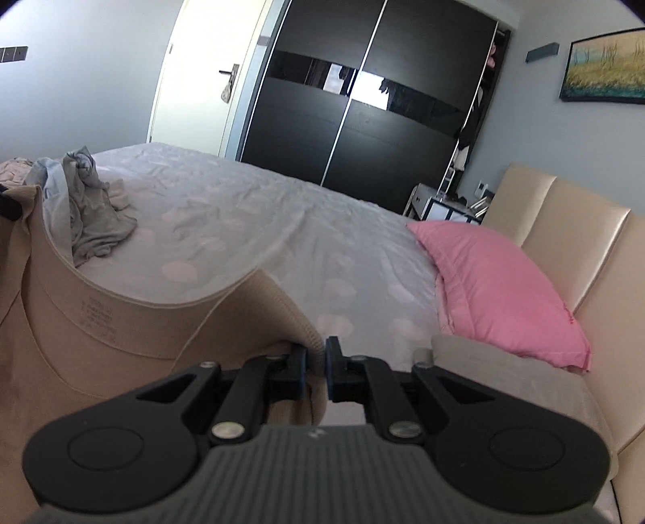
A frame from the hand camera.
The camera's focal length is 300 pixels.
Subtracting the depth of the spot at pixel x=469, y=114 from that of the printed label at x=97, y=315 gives -70.1 inches.
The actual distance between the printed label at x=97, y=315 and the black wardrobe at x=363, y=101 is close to 93.7 inches.
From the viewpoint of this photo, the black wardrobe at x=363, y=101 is 80.9 inches away.
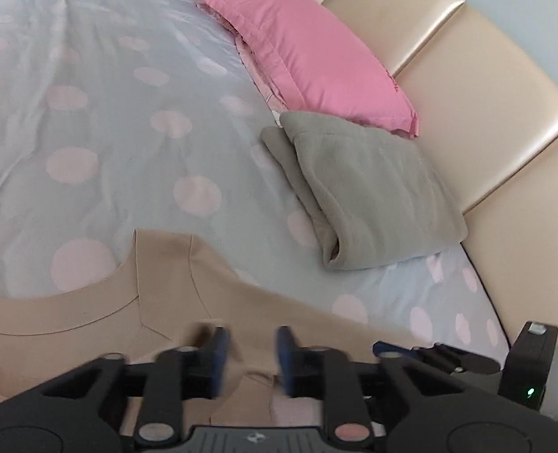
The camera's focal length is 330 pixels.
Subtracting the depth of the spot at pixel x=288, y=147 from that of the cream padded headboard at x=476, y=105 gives 8.7 inches.
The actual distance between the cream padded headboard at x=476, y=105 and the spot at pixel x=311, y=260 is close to 28.3 inches.
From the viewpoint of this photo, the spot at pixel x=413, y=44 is 34.9 inches away.
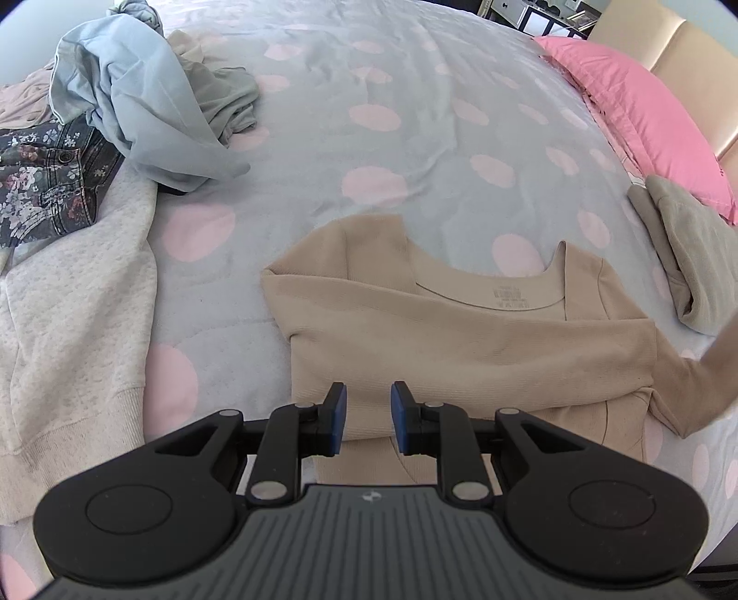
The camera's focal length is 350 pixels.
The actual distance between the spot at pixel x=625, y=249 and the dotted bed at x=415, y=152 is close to 14.1 inches.
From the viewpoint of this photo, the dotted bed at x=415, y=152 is 15.9 inches away.
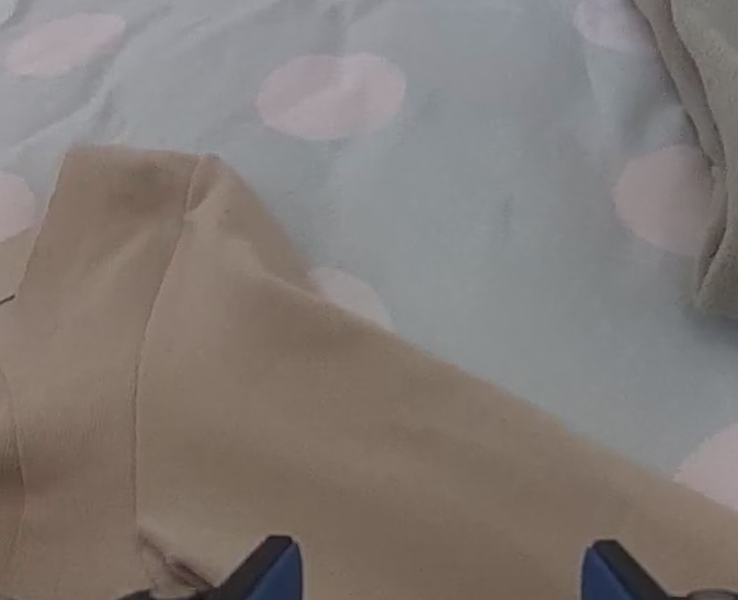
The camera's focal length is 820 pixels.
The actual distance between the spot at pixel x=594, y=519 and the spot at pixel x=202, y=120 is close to 10.6 inches.
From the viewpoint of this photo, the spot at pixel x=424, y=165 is 14.4 inches away.
